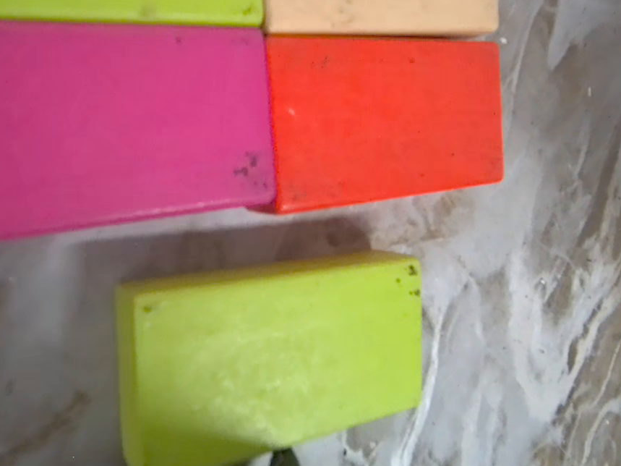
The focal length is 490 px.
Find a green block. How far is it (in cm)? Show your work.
Pixel: (265, 357)
Endpoints: (259, 267), (283, 447)
Apparent span = sqrt((283 - 259)^2 + (447 - 267)^2) = 182 px
Real span ≈ 3.0 cm
Distance = focal length * real span / apparent span = 490 * 3.0 / 182 = 8.1 cm
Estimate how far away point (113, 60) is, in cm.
7.2
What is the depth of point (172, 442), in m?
0.079
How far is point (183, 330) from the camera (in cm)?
7.9
